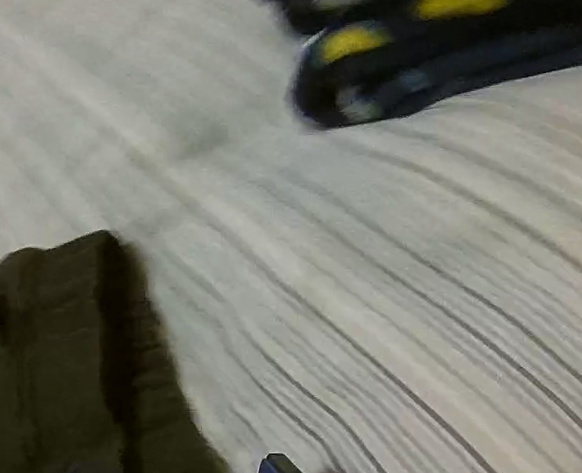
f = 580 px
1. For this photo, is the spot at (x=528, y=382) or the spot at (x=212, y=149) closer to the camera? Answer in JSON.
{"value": "spot at (x=528, y=382)"}
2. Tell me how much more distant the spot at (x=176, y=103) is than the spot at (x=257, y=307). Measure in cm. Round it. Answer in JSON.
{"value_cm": 8}
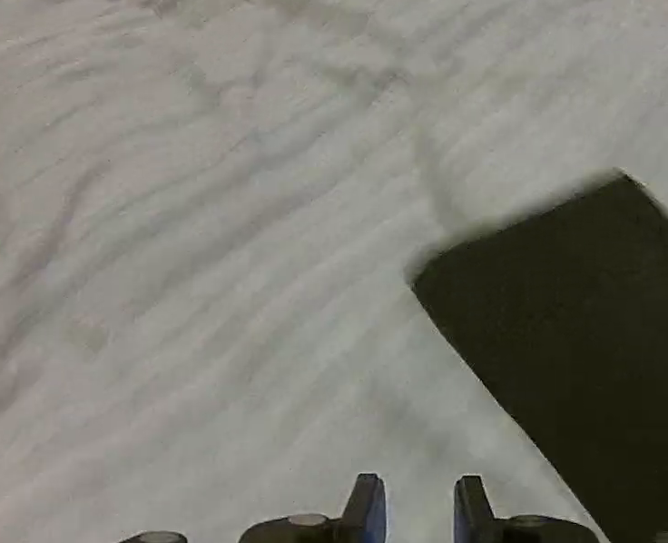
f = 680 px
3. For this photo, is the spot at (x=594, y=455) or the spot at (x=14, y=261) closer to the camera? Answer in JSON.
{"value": "spot at (x=594, y=455)"}
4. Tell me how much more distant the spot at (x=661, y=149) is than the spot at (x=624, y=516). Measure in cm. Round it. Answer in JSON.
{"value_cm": 14}
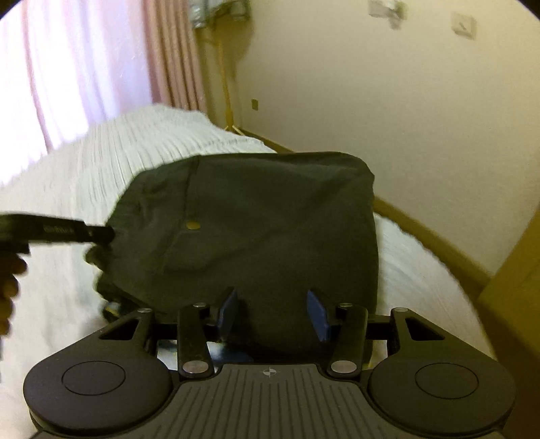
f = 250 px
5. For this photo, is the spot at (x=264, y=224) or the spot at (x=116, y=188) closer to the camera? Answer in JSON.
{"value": "spot at (x=264, y=224)"}
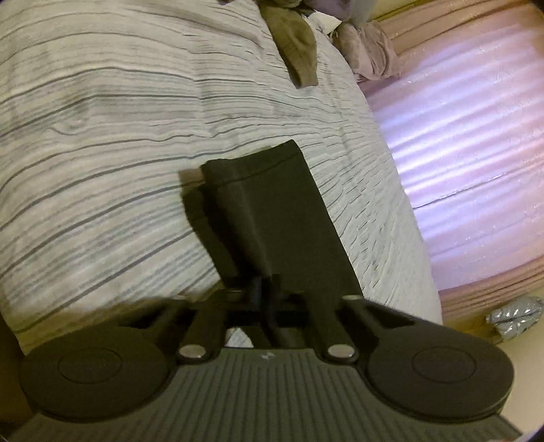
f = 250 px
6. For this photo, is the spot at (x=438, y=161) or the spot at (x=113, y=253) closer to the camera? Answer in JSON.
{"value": "spot at (x=113, y=253)"}
